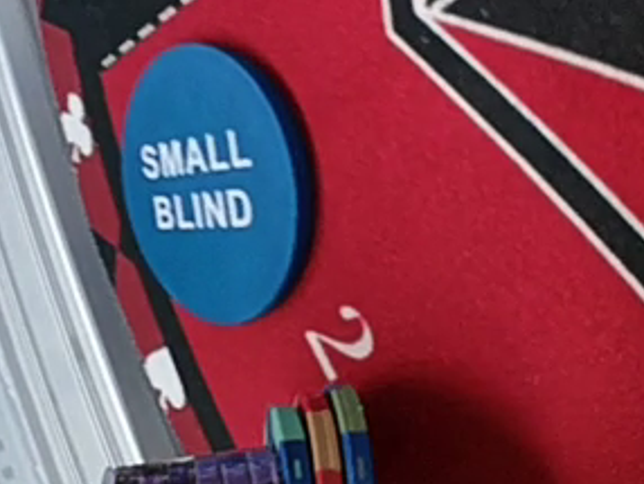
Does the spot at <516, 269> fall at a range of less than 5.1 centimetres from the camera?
No
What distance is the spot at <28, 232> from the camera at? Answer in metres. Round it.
About 0.20 metres
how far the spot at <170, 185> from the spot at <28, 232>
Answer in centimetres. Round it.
About 9 centimetres
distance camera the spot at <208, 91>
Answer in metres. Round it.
About 0.12 metres
